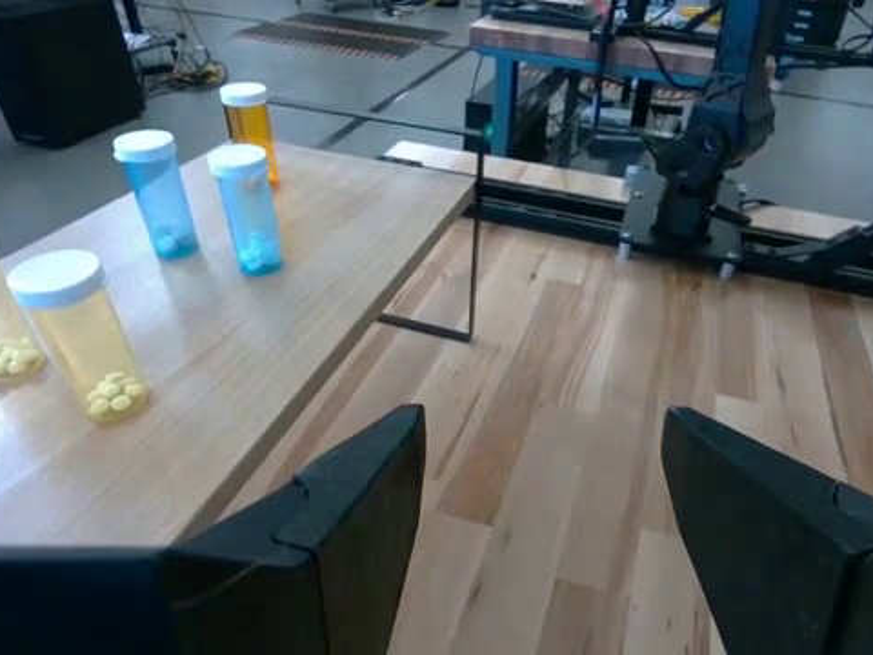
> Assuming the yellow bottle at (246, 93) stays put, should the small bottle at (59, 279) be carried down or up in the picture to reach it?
up
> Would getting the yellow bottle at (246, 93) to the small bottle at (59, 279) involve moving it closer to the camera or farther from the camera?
closer
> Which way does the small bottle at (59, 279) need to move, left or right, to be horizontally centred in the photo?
right
